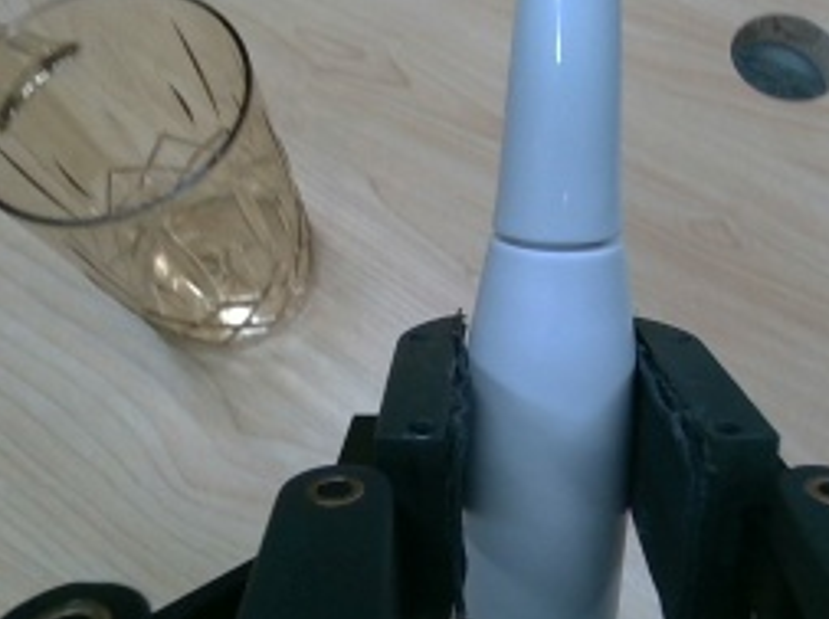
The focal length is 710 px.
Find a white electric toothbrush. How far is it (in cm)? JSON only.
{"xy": [552, 342], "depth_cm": 8.6}
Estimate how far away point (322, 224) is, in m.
0.29
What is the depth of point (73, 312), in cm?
27.0
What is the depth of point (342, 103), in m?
0.31
